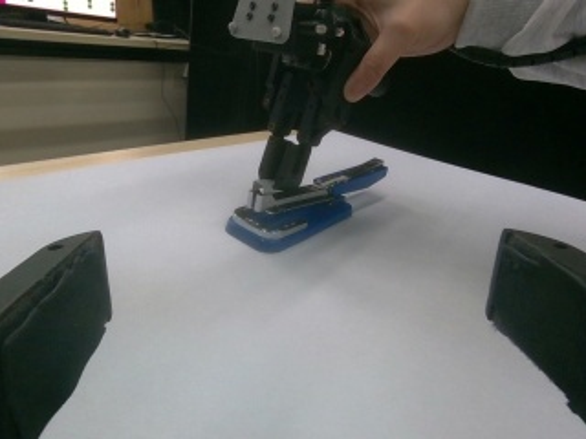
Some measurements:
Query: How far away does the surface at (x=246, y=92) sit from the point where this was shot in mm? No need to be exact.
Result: About 1550 millimetres
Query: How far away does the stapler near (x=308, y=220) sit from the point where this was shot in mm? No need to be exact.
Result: About 355 millimetres
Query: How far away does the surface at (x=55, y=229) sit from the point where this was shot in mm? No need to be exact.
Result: About 292 millimetres
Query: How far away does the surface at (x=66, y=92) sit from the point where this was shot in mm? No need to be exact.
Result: About 1432 millimetres
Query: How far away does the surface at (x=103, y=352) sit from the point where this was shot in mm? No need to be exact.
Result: About 198 millimetres
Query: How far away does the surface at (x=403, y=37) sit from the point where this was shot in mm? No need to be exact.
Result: About 281 millimetres
